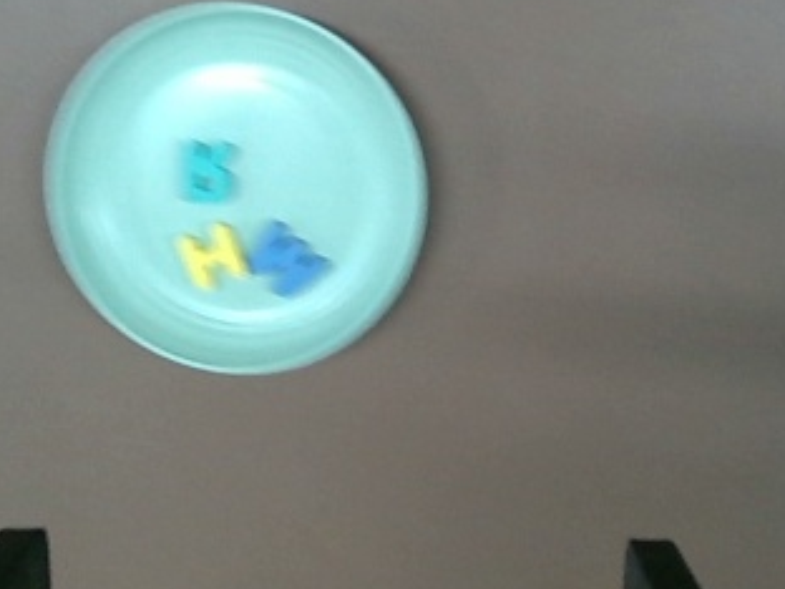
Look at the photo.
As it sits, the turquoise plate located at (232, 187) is 2.2 cm tall.
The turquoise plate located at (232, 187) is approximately 20.3 cm in width.
